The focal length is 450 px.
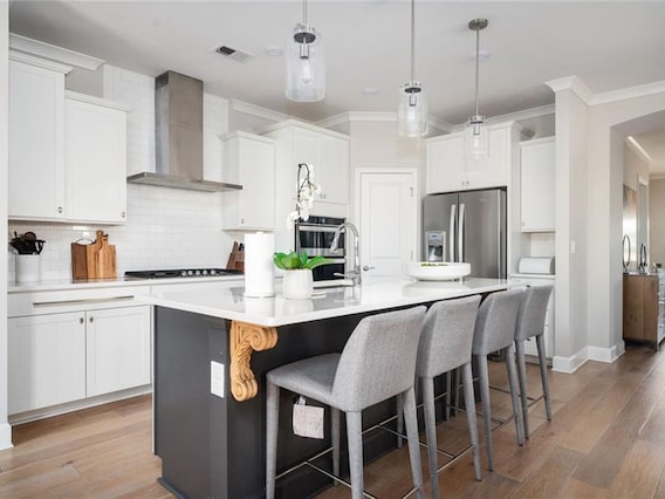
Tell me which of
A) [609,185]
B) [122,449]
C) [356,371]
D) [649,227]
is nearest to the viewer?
[356,371]

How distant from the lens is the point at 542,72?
4.01 m

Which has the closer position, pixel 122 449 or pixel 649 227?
pixel 122 449

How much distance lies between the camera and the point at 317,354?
88.9 inches

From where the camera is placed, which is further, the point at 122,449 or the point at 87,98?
the point at 87,98

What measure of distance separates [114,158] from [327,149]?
7.17 feet

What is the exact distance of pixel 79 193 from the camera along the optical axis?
351 centimetres

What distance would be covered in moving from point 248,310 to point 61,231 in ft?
9.27

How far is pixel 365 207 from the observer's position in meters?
5.26

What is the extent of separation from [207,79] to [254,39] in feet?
3.20

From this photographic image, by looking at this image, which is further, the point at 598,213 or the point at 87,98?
the point at 598,213

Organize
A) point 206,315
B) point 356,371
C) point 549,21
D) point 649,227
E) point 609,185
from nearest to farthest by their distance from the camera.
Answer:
point 356,371 < point 206,315 < point 549,21 < point 609,185 < point 649,227

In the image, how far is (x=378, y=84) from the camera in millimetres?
4373

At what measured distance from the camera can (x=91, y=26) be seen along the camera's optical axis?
3.27 metres

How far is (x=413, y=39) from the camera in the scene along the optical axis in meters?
3.13

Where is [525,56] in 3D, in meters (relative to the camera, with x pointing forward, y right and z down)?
(3.70, 1.59, -1.59)

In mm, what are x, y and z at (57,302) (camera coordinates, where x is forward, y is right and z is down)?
(3124, -1863, 362)

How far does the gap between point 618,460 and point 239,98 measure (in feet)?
14.6

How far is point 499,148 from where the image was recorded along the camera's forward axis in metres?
4.76

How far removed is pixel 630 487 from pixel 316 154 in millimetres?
3854

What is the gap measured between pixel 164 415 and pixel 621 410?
10.1 feet

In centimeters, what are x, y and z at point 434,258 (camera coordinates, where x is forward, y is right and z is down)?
(515, 118, 10)

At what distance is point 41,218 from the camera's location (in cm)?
331
